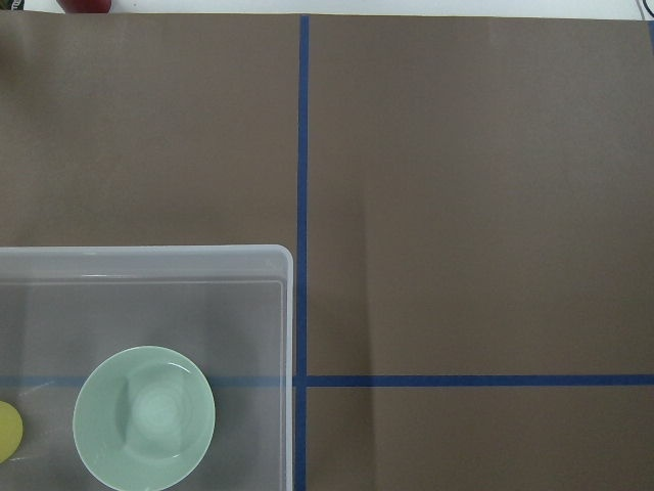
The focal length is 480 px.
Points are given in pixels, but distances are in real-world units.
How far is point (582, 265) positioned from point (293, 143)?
321 millimetres

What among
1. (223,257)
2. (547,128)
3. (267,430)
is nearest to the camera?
(223,257)

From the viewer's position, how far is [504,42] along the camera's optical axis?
20.90 inches

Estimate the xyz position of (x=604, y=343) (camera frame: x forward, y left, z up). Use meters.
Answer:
(0.464, -0.271, -0.093)

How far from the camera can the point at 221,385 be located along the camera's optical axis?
452 mm

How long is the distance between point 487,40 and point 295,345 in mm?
394

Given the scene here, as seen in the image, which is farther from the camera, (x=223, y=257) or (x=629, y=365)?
(x=629, y=365)

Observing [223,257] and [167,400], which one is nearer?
[223,257]

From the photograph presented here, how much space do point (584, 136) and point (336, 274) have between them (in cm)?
30.5

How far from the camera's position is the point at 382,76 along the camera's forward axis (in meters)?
0.520

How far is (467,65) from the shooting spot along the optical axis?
524 mm

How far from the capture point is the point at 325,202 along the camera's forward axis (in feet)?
1.606

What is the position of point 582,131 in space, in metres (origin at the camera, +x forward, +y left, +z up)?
(0.510, -0.274, 0.126)

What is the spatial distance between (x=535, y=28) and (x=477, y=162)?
0.179 metres

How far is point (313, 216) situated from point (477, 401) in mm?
240

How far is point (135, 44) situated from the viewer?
1.720 ft

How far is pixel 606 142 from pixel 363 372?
14.00 inches

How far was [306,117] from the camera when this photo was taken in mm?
509

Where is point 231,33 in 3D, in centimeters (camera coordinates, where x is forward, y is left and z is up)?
(52.9, 10.7, 23.9)

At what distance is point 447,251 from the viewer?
1.576 feet

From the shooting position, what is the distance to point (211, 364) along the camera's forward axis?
456mm

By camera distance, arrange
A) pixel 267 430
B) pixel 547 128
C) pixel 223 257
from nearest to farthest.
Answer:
pixel 223 257, pixel 267 430, pixel 547 128
